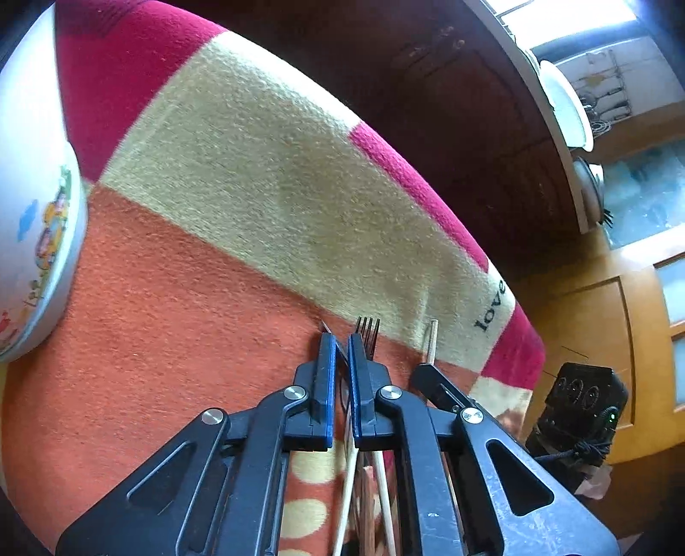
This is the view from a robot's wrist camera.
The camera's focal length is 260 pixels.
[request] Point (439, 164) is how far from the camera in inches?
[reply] 31.0
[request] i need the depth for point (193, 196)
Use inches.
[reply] 4.1
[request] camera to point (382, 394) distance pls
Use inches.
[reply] 3.2
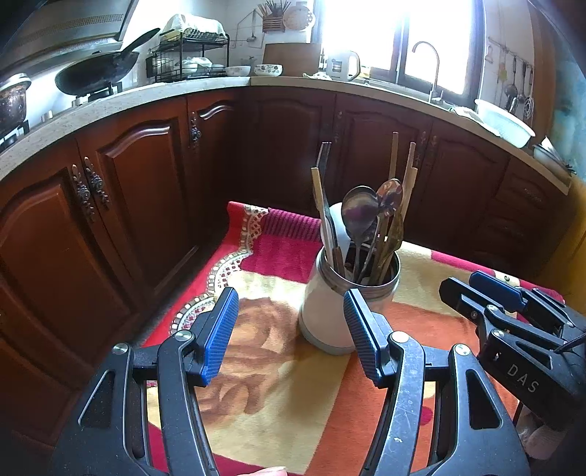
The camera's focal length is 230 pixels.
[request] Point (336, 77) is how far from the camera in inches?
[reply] 39.6
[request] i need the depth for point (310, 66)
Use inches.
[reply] 43.6
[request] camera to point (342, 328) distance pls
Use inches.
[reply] 8.6
